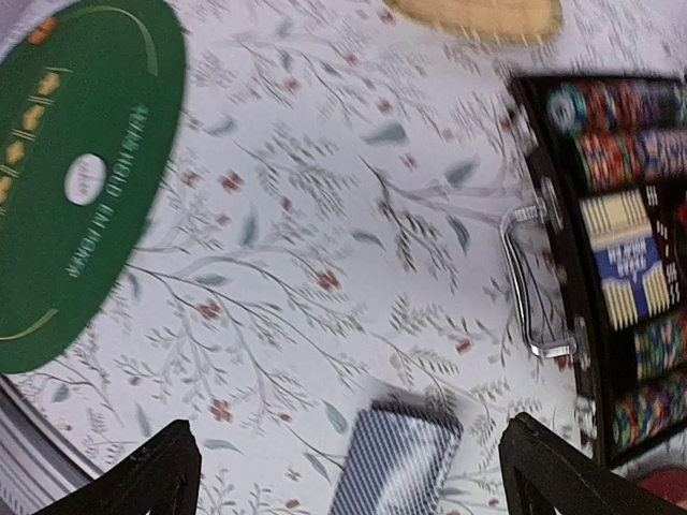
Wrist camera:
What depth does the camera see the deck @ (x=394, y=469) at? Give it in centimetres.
About 19.7 centimetres

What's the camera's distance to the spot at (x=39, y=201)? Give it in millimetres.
About 275 millimetres

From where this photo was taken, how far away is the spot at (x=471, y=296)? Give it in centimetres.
About 23.7 centimetres

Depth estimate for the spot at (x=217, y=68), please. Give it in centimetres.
About 28.0 centimetres

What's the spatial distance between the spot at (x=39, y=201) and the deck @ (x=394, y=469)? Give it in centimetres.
About 39.3 centimetres

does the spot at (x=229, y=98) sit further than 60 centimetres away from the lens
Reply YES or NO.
NO

